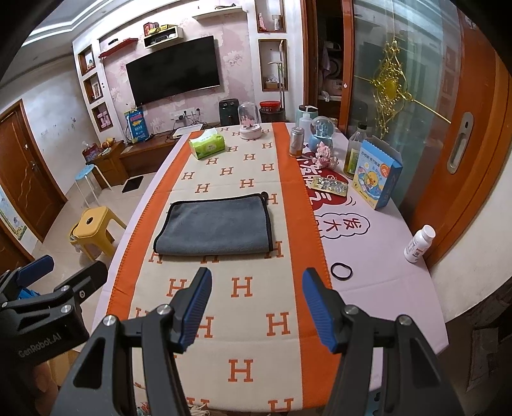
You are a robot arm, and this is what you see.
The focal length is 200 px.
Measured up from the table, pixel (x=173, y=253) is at 1.8 cm.
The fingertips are 26.3 cm off the table.
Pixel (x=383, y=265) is 0.0 cm above the table.
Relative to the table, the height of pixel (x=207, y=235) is 1.5 cm.
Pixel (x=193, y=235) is 1.7 cm above the table.
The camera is 38.3 cm above the table.
